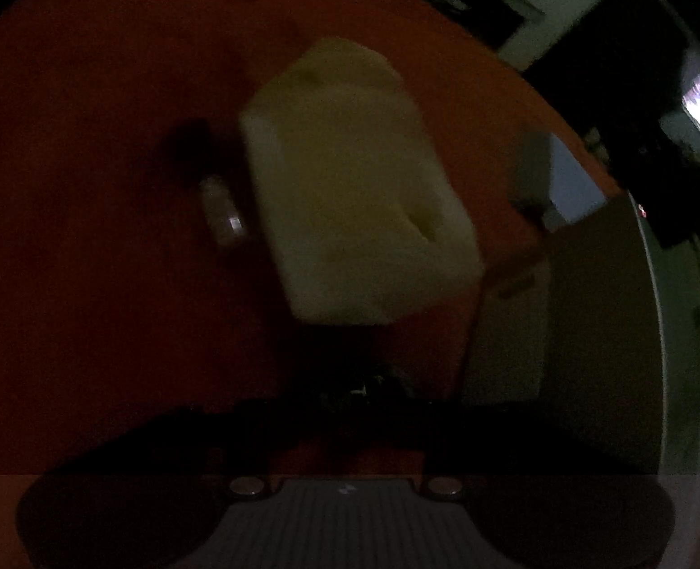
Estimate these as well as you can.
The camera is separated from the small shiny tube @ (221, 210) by 18 cm.
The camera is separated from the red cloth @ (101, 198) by 16 cm.
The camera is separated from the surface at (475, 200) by 30 cm.
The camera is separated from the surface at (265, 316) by 18 cm.
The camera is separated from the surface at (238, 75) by 24 cm.
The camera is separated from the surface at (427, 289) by 15 cm.
